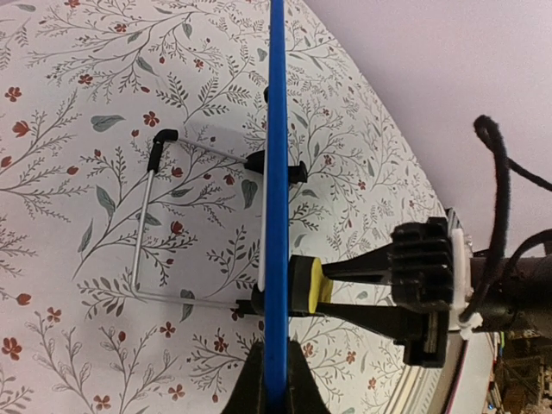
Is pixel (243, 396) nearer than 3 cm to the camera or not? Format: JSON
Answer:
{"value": false}
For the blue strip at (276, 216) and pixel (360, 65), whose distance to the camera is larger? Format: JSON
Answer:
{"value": "pixel (360, 65)"}
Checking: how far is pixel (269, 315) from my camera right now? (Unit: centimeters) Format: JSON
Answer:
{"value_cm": 7.0}
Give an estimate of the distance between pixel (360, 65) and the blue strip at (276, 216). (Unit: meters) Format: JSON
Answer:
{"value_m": 0.650}
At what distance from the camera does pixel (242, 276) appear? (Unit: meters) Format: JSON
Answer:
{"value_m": 0.271}
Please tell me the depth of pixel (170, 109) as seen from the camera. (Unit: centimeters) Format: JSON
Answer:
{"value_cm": 27.7}
